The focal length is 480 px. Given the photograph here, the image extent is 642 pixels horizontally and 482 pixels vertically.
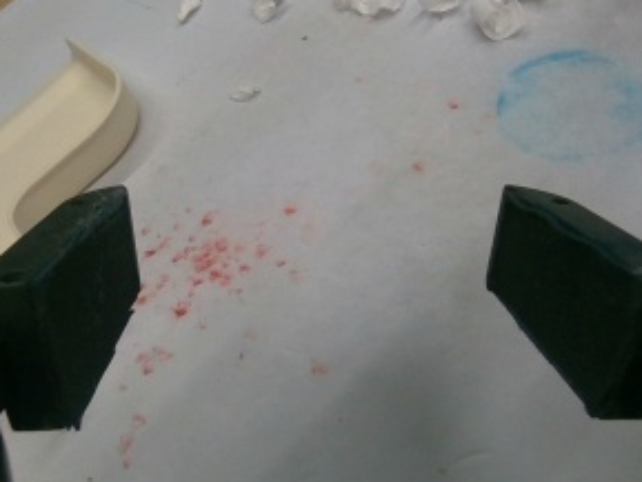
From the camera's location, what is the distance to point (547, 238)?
0.285 feet

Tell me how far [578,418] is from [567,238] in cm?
5.6

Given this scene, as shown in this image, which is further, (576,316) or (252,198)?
(252,198)

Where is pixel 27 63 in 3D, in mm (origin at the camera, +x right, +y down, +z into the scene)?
(-184, -111, 290)

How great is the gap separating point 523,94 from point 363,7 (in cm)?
9.0

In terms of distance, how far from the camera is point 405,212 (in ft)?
0.516

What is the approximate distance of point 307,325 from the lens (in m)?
0.145

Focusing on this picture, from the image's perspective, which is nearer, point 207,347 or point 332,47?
point 207,347

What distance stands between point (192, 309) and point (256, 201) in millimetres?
46

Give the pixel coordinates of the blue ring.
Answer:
(578, 103)

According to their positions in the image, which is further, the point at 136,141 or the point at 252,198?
the point at 136,141

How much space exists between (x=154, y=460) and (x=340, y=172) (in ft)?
0.363

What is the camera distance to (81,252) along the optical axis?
7.9cm

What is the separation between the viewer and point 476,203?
0.500 ft

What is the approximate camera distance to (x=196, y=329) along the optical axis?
15.4 cm

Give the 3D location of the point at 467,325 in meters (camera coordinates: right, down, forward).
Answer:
(0.039, 0.023, 0.133)

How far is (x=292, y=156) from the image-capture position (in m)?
0.184

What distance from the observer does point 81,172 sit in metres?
0.198
